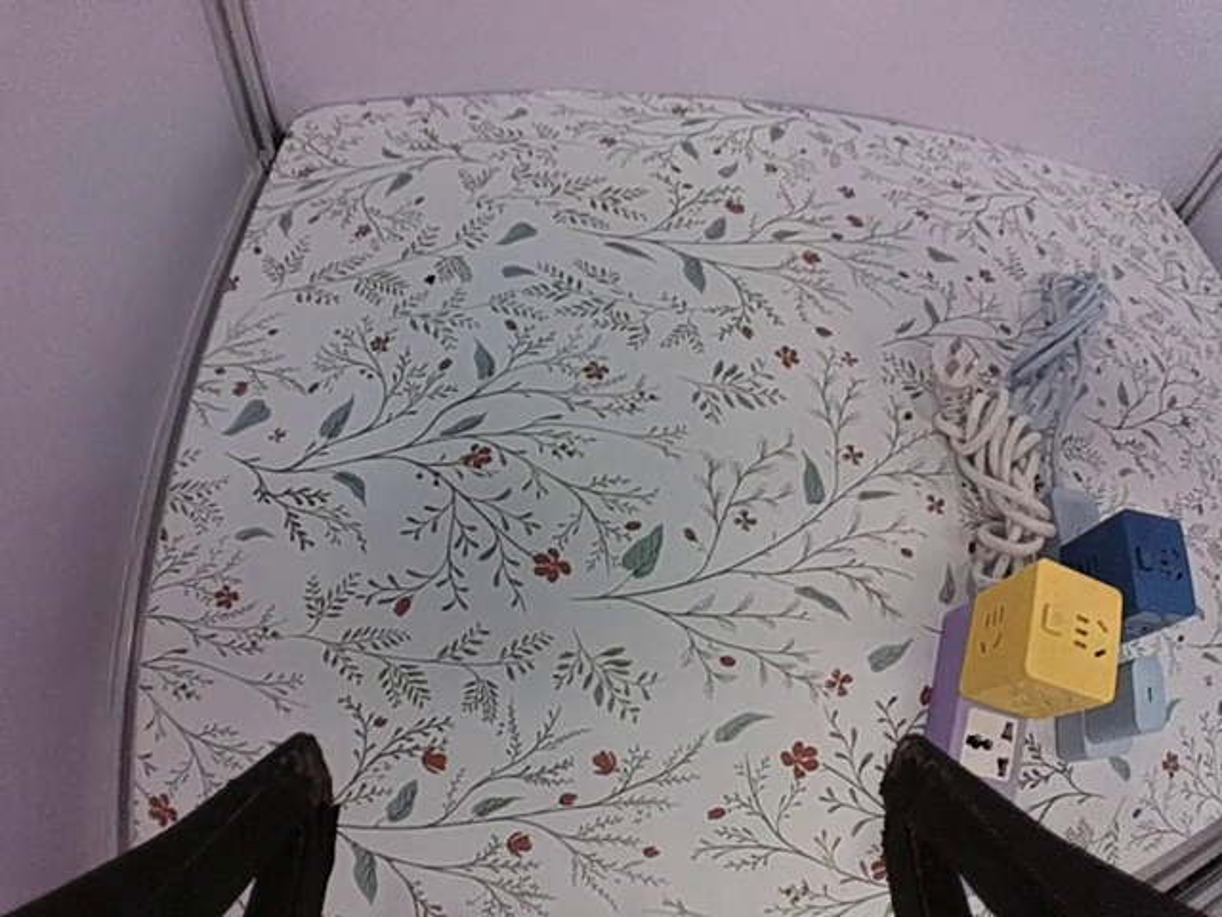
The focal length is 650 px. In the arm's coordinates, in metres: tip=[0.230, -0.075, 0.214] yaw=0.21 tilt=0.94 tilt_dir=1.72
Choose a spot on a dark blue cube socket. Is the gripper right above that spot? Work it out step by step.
Dark blue cube socket: at (1135, 553)
Where the gripper would land: (571, 777)
Gap right in the picture ≈ 0.291 m
Gap up in the picture ≈ 0.080 m
Picture right, in the arm's axes = (cos(yaw), sin(yaw)) = (cos(0.21), sin(0.21)) = (0.978, 0.208)
Picture up, in the arm's axes = (-sin(yaw), cos(yaw)) = (-0.208, 0.978)
Move = gap right * picture right + gap up * picture up = 0.291 * (0.978, 0.208) + 0.080 * (-0.208, 0.978) = (0.268, 0.139) m
Goal = tip + move = (0.230, -0.075) + (0.268, 0.139) = (0.498, 0.064) m
Distance to move = sqrt(0.268^2 + 0.139^2) = 0.302 m
Lined up (within 0.02 m)? 0.302 >= 0.02, so no
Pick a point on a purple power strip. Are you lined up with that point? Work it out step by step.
Purple power strip: at (982, 736)
Where the gripper would land: (571, 777)
Gap right in the picture ≈ 0.206 m
Gap up in the picture ≈ 0.004 m
Picture right, in the arm's axes = (cos(yaw), sin(yaw)) = (cos(0.21), sin(0.21)) = (0.978, 0.208)
Picture up, in the arm's axes = (-sin(yaw), cos(yaw)) = (-0.208, 0.978)
Move = gap right * picture right + gap up * picture up = 0.206 * (0.978, 0.208) + 0.004 * (-0.208, 0.978) = (0.201, 0.047) m
Goal = tip + move = (0.230, -0.075) + (0.201, 0.047) = (0.431, -0.028) m
Distance to move = sqrt(0.201^2 + 0.047^2) = 0.206 m
Lined up (within 0.02 m)? 0.206 >= 0.02, so no
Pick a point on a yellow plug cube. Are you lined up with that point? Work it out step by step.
Yellow plug cube: at (1041, 658)
Where the gripper would land: (571, 777)
Gap right in the picture ≈ 0.202 m
Gap up in the picture ≈ 0.033 m
Picture right, in the arm's axes = (cos(yaw), sin(yaw)) = (cos(0.21), sin(0.21)) = (0.978, 0.208)
Picture up, in the arm's axes = (-sin(yaw), cos(yaw)) = (-0.208, 0.978)
Move = gap right * picture right + gap up * picture up = 0.202 * (0.978, 0.208) + 0.033 * (-0.208, 0.978) = (0.191, 0.074) m
Goal = tip + move = (0.230, -0.075) + (0.191, 0.074) = (0.421, -0.001) m
Distance to move = sqrt(0.191^2 + 0.074^2) = 0.205 m
Lined up (within 0.02 m)? 0.205 >= 0.02, so no
